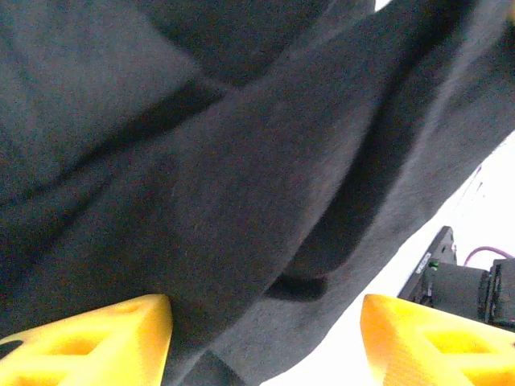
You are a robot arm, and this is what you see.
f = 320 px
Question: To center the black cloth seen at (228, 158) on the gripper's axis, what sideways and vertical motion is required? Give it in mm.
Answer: left by 10 / up by 44

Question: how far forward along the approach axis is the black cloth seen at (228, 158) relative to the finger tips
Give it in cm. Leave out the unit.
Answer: 1.0

